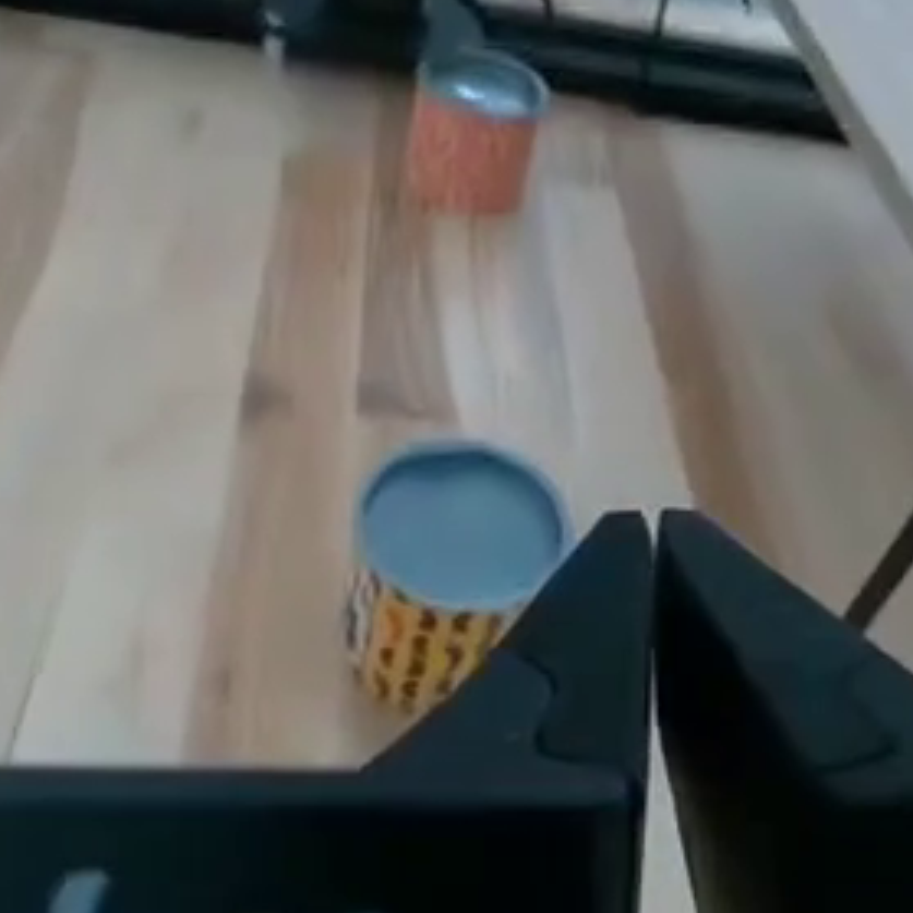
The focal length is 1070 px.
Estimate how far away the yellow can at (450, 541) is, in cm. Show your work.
Actual size ≈ 7.8 cm
Opposite edges: (353, 659), (518, 459)
Size in the image = √((518 − 353)² + (659 − 459)²) = 259 px
Distance from the camera = focal length × actual size ÷ size in the image = 1070 × 7.8 ÷ 259 = 32.2 cm
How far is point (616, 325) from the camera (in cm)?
49.0
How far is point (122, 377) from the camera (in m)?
0.40
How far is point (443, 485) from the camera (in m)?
0.33
